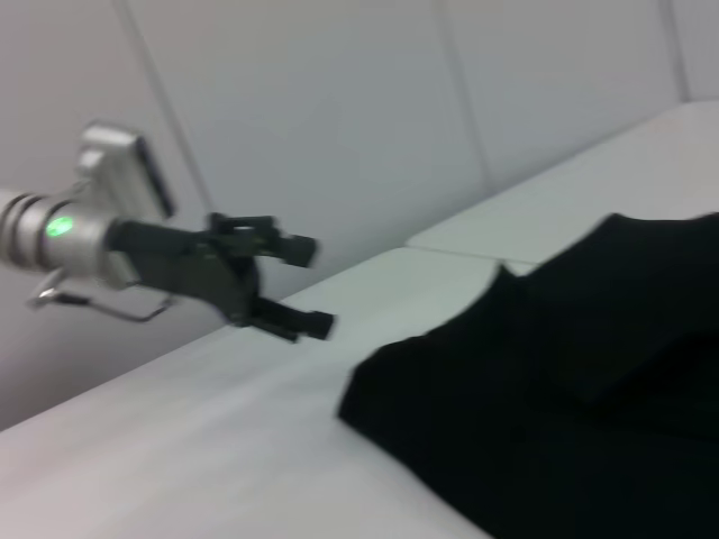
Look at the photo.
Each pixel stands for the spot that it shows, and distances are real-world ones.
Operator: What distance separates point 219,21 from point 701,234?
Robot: About 22.2 in, straight-line.
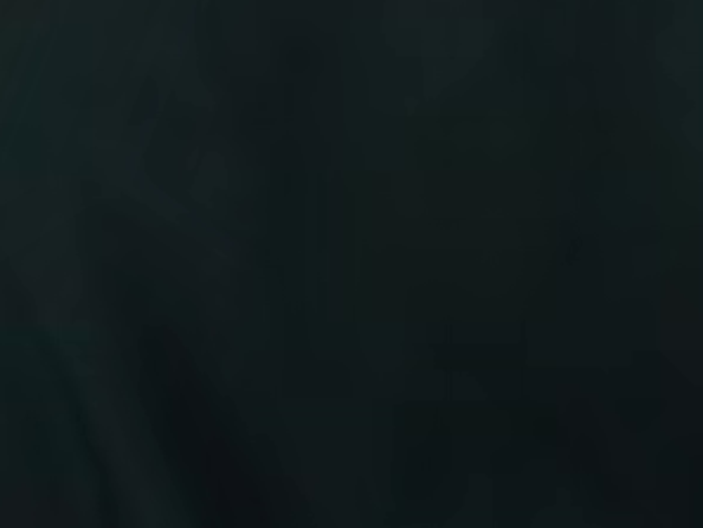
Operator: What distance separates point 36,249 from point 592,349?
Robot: About 4.6 in, straight-line.
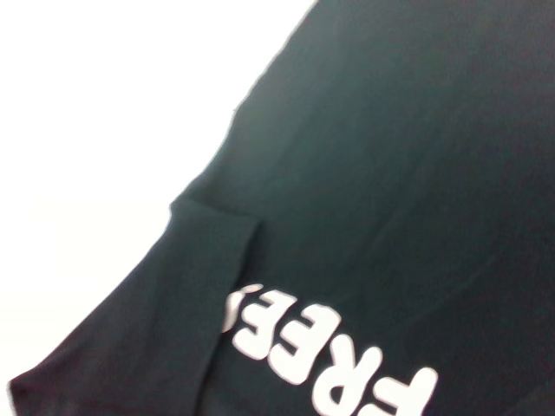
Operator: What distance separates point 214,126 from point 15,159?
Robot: About 13.2 in, straight-line.
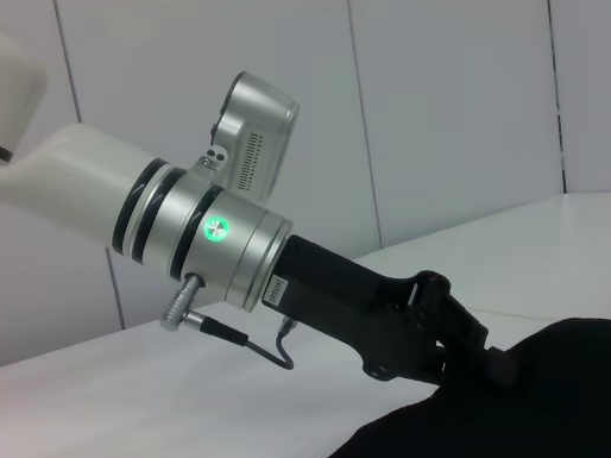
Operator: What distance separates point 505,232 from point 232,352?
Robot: About 20.4 in, straight-line.
